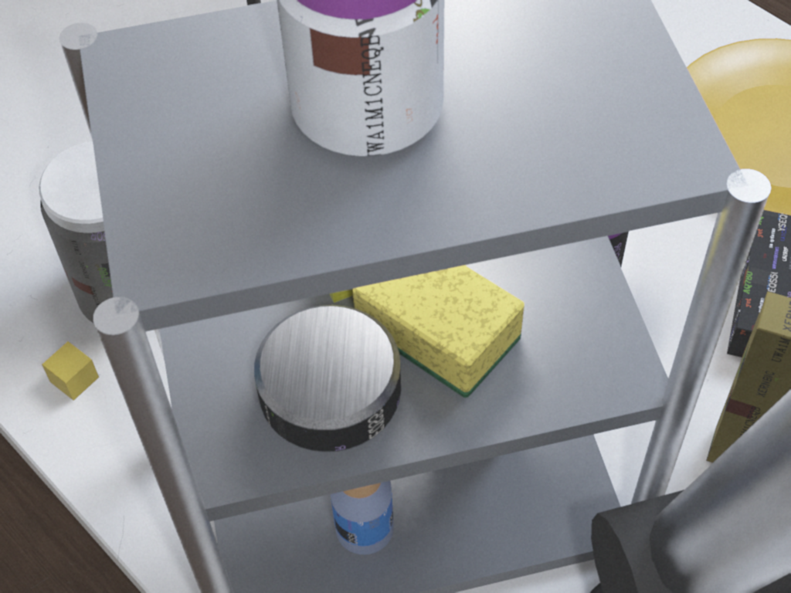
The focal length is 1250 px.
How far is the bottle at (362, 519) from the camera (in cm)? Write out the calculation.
Real span ≈ 4.1 cm
Endpoints: (334, 524), (392, 515)
Apparent span = √((392 - 334)² + (524 - 515)²) = 59 px
Depth = focal length × real span / apparent span = 1250 × 4.1 / 59 = 86.9 cm
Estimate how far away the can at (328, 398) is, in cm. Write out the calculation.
Real span ≈ 8.8 cm
Endpoints: (323, 305), (332, 451)
Apparent span = √((332 - 323)² + (451 - 305)²) = 146 px
Depth = focal length × real span / apparent span = 1250 × 8.8 / 146 = 75.3 cm
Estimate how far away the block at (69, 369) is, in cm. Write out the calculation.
Real span ≈ 3.8 cm
Endpoints: (54, 353), (87, 388)
Apparent span = √((87 - 54)² + (388 - 353)²) = 48 px
Depth = focal length × real span / apparent span = 1250 × 3.8 / 48 = 99.0 cm
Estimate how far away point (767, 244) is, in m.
1.029
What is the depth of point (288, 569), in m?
0.901
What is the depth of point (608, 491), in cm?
93.0
